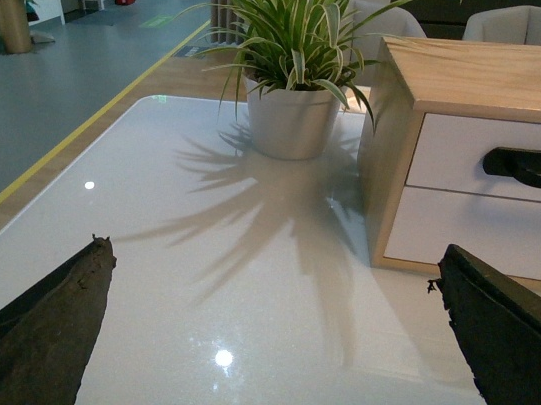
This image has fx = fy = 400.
| the handle horizontal offset from tool tip | Right by 24.9 cm |
| forward distance from fingertips along the gripper's axis to the handle | 22.2 cm |
